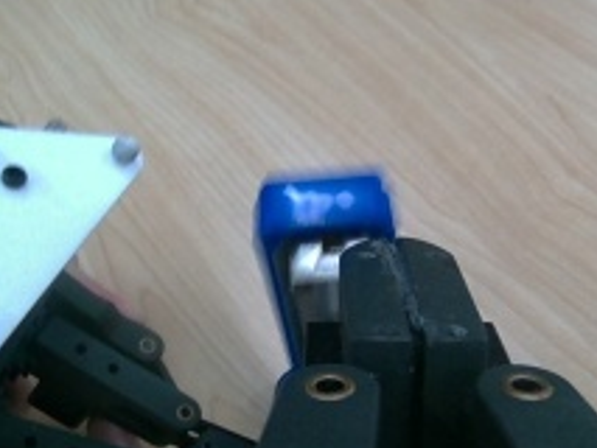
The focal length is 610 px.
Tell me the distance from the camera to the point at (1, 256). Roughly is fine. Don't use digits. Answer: eleven centimetres
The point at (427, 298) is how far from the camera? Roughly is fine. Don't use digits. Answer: eight centimetres
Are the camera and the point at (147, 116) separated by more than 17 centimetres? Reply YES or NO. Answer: YES
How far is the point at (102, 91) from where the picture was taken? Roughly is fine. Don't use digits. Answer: thirty-four centimetres
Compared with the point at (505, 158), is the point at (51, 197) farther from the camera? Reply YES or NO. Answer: NO
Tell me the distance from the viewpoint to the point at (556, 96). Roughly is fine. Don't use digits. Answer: thirty-one centimetres
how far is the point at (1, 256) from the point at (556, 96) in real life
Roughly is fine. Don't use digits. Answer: twenty-nine centimetres
